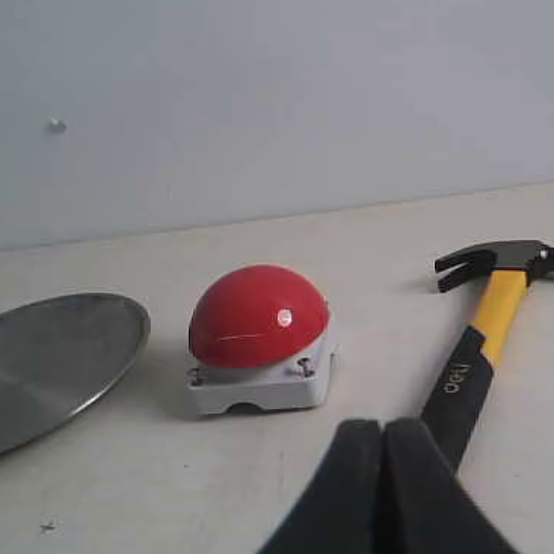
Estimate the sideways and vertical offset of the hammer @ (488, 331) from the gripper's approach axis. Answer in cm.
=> right 7.2 cm / down 12.4 cm
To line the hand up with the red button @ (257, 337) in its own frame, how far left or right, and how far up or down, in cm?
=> left 7.0 cm / down 12.2 cm
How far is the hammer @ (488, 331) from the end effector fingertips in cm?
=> about 34.9 cm
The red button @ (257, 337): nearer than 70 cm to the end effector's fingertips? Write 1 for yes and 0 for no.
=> 1
